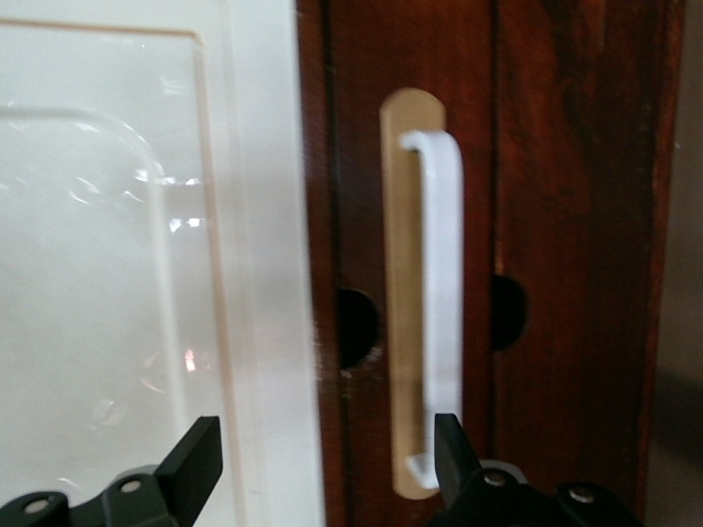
left/right distance from the fingertips to the glossy white handle @ [437, 148]
Give it in cm. Tell me briefly.
Maybe 4.5 centimeters right.

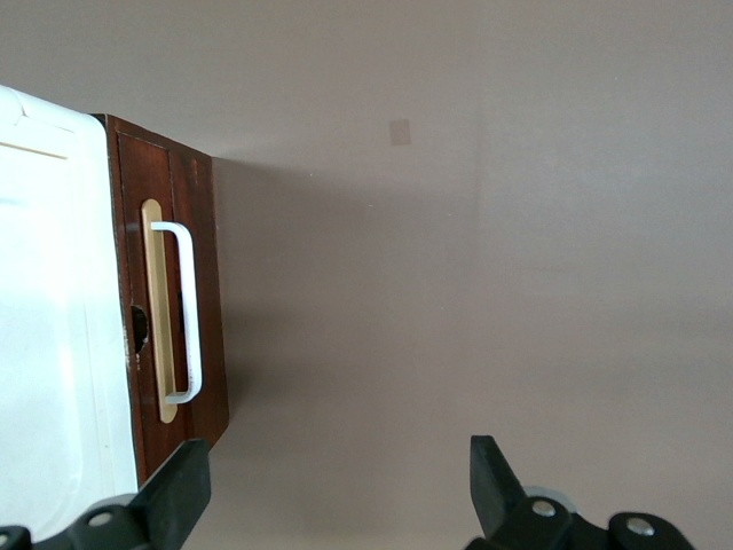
left/right distance from the fingertips to the glossy white handle @ [176, 398]
Give it in cm. Tell me briefly.
Maybe 17.0 centimeters left.

